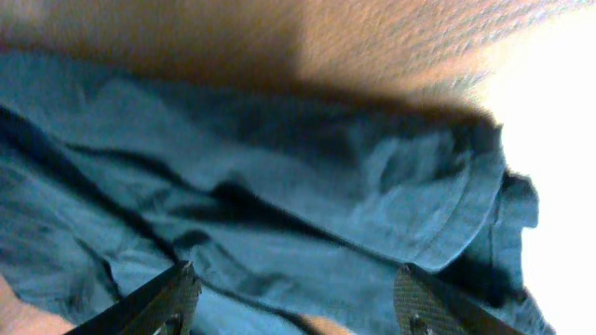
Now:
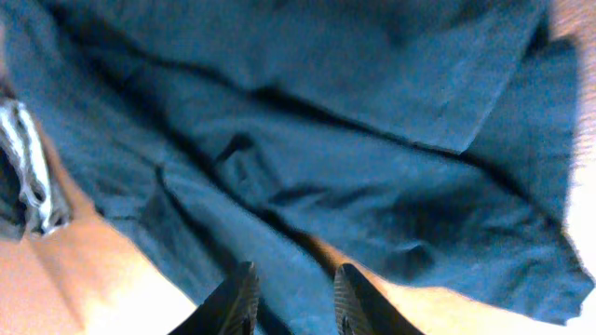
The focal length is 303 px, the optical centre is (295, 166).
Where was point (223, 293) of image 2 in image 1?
on the gripper
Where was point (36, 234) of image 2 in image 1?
out of view
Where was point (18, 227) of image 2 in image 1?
out of view
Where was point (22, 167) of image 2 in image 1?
out of view
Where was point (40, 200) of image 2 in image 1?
out of view
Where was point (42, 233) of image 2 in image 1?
out of view
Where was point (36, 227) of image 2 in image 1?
out of view
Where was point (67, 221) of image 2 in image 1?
out of view
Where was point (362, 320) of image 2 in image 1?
on the gripper
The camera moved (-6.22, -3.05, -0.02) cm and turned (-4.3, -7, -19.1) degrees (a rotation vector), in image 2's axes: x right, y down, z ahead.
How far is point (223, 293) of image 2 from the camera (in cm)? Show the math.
Same point in image 1: it moves with the camera, so can't triangulate
Depth by eye ≈ 7.0 cm
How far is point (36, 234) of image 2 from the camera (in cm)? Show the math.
Same point in image 1: out of view, so can't triangulate
Depth by eye ≈ 53.2 cm
